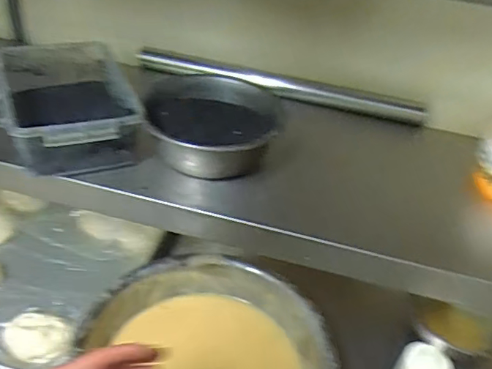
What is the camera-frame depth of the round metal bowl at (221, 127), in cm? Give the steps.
Edges: (145, 123), (282, 123)
Actual size across the view: about 16.6 cm
Apparent size = 282 - 145 = 137 px
Focal length: about 510 px
Depth = focal length * actual size / apparent size = 510 * 16.6 / 137 = 61.8 cm
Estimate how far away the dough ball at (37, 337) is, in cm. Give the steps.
Edges: (0, 336), (73, 336)
Actual size across the view: about 10.3 cm
Apparent size = 73 - 0 = 73 px
Depth = focal length * actual size / apparent size = 510 * 10.3 / 73 = 72.0 cm
